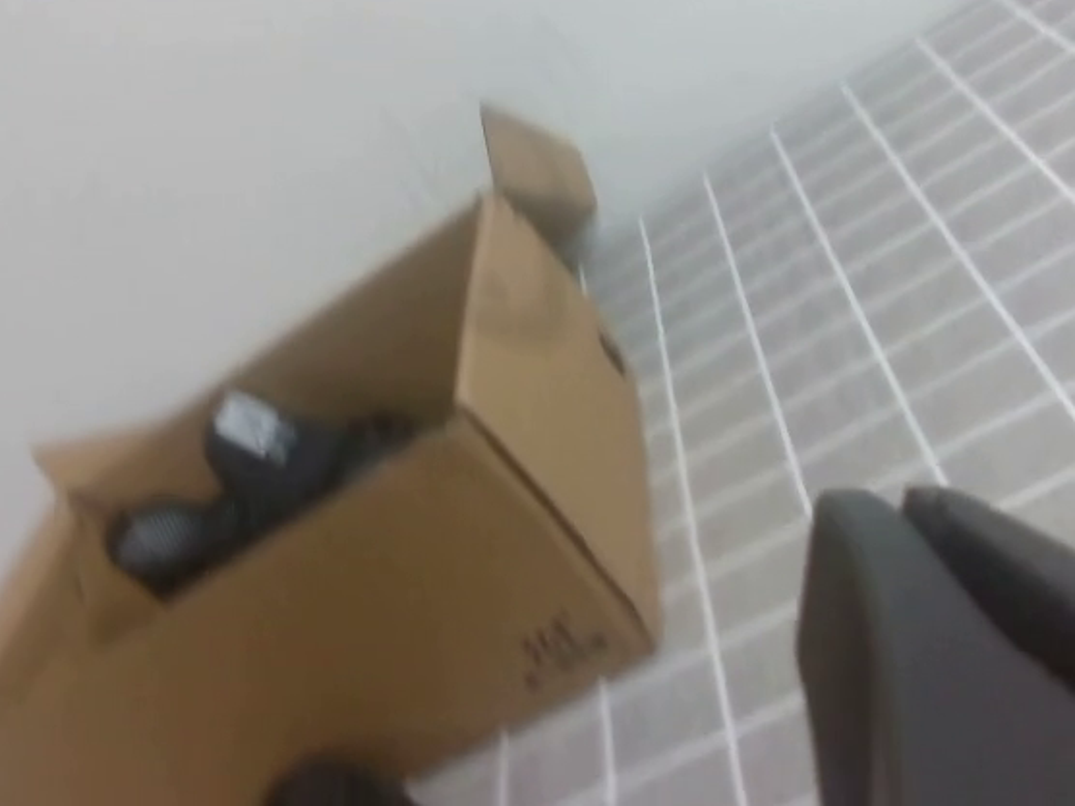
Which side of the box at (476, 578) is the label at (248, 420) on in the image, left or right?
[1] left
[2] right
[1] left
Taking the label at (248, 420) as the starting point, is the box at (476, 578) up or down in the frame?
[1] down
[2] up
[1] down
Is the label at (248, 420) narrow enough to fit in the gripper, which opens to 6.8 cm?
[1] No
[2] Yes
[2] Yes
